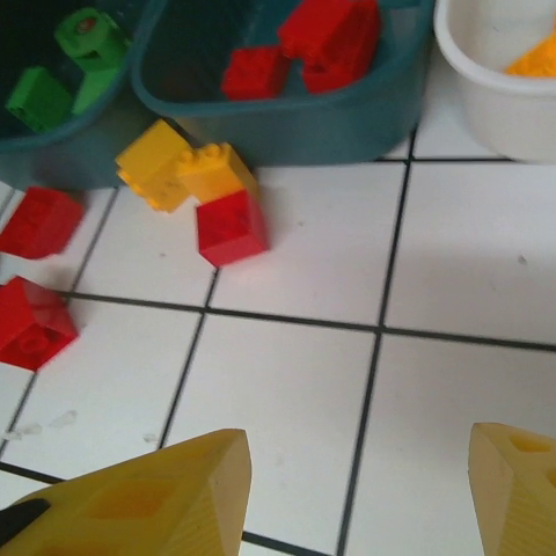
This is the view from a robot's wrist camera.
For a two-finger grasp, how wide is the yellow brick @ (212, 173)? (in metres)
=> Probably around 0.038 metres.
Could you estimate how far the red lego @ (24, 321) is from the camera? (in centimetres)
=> Roughly 24.2 centimetres.
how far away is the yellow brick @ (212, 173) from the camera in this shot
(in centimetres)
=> About 24.5 centimetres from the camera.
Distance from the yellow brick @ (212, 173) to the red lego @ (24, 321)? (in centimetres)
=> Roughly 12.8 centimetres in a straight line.
